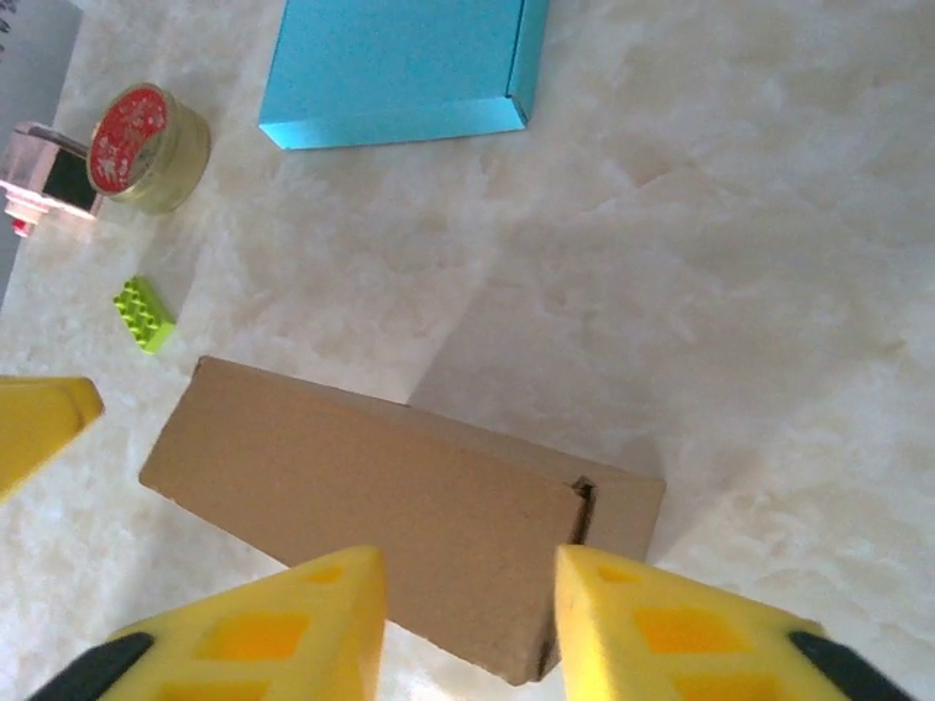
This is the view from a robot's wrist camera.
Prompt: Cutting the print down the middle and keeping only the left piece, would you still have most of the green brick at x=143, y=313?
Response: Yes.

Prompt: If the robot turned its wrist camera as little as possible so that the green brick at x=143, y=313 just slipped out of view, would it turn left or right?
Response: Right.

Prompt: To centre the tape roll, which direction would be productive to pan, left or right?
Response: Left.

